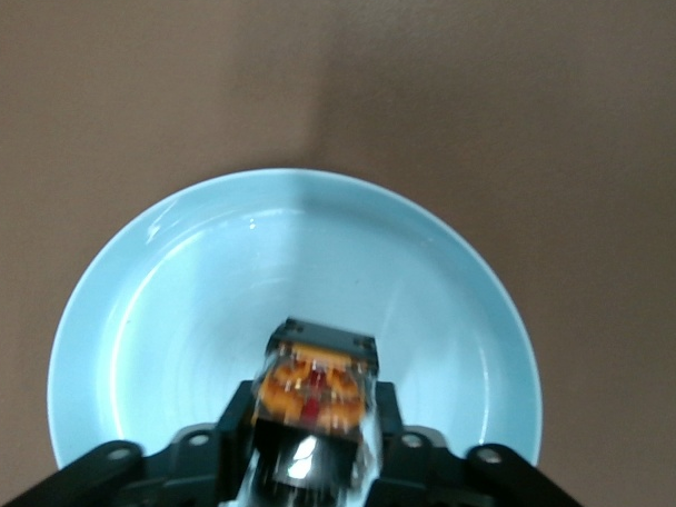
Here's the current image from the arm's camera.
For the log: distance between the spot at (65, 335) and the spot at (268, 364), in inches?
3.5 inches.

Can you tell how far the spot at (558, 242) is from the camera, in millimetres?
168 millimetres.

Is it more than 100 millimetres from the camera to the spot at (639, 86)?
Yes.

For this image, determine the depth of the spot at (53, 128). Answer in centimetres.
17.6 centimetres.

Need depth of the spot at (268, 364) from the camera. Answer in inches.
5.3 inches.

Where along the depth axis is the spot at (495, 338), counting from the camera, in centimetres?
16.0 centimetres.

